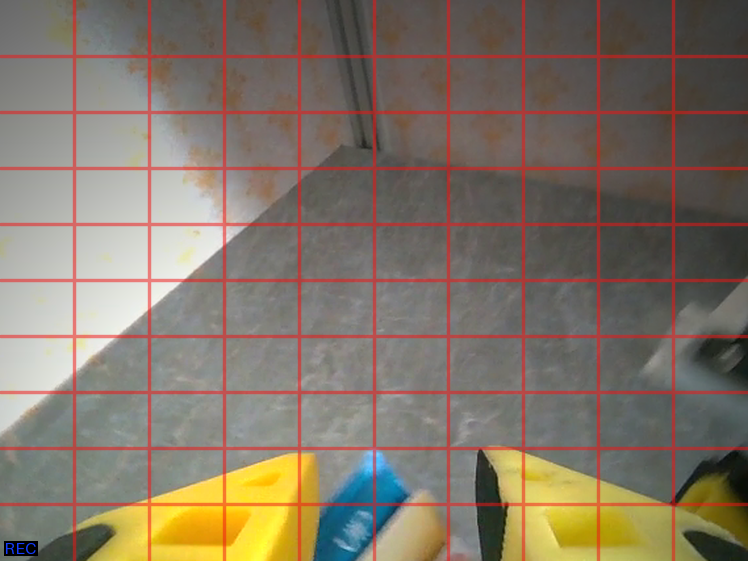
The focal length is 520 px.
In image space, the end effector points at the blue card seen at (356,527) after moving down.
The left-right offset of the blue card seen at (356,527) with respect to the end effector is 0.019 m left.
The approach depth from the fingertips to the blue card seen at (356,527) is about 0.119 m.
